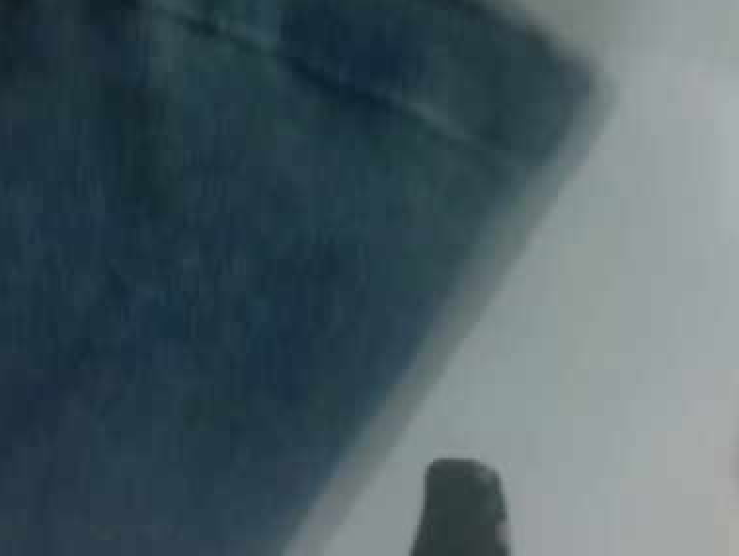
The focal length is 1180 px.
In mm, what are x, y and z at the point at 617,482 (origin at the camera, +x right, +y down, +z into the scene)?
(48, 39, 231)

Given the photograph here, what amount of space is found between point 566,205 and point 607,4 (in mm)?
41

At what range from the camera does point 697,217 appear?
0.225 m

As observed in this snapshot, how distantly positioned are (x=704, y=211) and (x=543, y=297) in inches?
1.40

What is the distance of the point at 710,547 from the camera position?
0.223m

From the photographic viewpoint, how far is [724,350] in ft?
0.730

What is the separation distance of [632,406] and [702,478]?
18 mm

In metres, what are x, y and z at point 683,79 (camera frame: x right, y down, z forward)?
(0.060, -0.038, 0.227)

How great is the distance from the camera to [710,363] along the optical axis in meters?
0.224

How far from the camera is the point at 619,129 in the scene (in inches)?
9.14

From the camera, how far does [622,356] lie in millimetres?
231

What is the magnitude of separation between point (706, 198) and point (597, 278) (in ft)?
0.085

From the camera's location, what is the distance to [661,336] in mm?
228

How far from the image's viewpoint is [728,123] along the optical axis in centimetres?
22.3

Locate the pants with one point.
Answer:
[98,235]
